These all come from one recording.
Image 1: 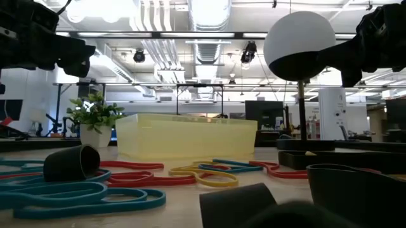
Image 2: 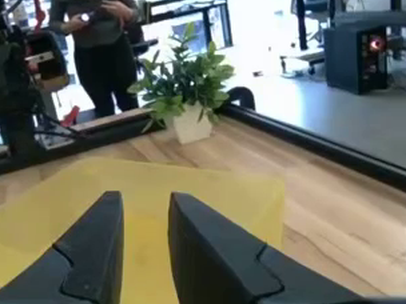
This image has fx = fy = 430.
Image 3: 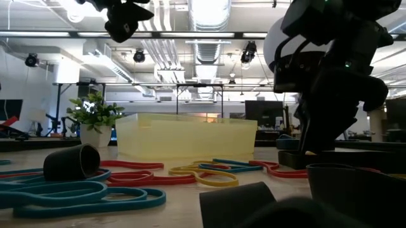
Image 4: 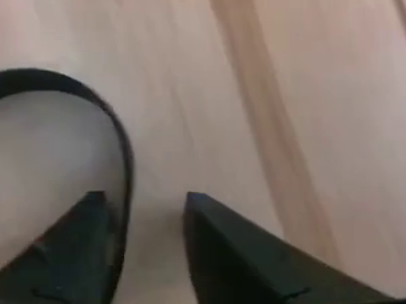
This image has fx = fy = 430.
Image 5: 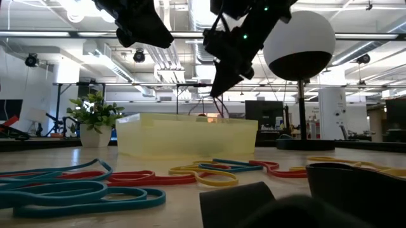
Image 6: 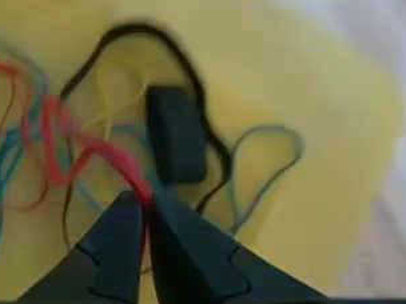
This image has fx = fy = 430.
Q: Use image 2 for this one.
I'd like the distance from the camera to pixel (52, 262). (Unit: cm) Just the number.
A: 6.7
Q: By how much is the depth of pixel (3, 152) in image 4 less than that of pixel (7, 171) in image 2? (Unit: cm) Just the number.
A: 59.8
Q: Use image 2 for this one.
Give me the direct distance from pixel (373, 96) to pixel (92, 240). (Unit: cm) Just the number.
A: 376.9
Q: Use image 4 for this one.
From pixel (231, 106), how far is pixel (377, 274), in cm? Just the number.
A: 5.2
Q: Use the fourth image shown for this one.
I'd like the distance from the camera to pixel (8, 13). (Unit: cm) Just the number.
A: 10.3
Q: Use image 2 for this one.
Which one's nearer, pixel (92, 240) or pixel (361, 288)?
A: pixel (92, 240)
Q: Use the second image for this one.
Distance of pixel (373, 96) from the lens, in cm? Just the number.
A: 359.7
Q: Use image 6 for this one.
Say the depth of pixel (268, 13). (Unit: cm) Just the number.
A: 28.0
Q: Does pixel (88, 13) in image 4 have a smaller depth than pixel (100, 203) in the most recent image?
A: yes
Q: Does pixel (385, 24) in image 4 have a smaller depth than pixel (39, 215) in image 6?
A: yes
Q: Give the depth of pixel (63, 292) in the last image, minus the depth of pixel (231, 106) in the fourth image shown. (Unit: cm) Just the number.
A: -5.2
